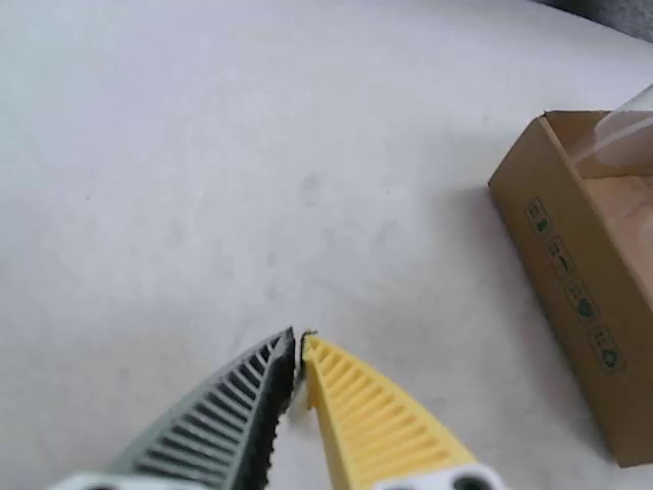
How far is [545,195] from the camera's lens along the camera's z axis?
21.5cm

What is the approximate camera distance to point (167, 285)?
0.636 ft

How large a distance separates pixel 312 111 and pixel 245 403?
0.658ft

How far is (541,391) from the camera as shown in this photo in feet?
0.644

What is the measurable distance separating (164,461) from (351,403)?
0.132 ft

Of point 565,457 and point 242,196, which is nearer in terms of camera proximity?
point 565,457

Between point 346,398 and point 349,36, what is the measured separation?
0.268 metres

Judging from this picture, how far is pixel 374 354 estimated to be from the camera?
0.193 meters

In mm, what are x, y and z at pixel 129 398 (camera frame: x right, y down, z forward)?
(-72, 55, 169)

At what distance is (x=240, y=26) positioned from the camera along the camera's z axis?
0.969 ft

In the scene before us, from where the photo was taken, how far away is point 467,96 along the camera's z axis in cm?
29.2

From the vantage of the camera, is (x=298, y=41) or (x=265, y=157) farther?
(x=298, y=41)

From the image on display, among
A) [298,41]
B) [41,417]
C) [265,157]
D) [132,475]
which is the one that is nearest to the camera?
[132,475]

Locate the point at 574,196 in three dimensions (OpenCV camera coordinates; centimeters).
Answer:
(10.6, -2.2, 19.9)

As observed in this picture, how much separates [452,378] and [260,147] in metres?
0.147

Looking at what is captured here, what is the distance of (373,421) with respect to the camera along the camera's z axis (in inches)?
3.76

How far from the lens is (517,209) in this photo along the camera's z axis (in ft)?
0.769

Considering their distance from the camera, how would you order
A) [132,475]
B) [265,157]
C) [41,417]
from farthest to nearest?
[265,157] → [41,417] → [132,475]

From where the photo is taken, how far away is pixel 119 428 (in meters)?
0.163

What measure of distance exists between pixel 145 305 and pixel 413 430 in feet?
0.438

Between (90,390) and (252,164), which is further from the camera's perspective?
(252,164)

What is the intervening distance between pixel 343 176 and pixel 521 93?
0.149 metres

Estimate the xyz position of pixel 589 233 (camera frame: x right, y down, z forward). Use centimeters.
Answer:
(10.9, -0.6, 19.3)
